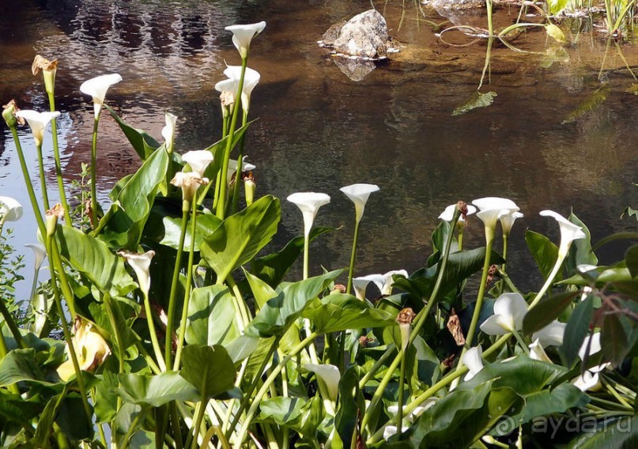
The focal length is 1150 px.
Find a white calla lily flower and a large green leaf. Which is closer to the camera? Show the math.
White calla lily flower: pixel (493, 209), depth ≈ 264.0 cm
Large green leaf: pixel (134, 204), depth ≈ 295.5 cm
Compare the depths: 264.0 < 295.5
Closer to the camera: white calla lily flower
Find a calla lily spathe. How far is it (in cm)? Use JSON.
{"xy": [565, 232], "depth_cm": 277.7}
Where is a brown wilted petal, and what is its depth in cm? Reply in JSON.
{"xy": [455, 329], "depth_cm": 278.6}
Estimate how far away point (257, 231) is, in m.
2.742
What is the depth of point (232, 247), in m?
2.758
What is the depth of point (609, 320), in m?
1.798
